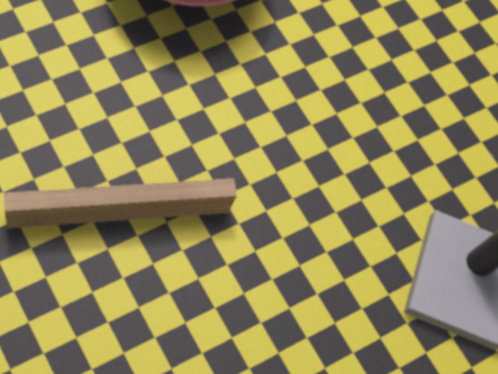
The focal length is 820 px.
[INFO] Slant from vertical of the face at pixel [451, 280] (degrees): 90
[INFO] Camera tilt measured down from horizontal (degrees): 62
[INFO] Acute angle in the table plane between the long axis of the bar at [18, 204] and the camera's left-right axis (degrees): 10
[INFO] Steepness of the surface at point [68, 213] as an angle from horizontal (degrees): 89
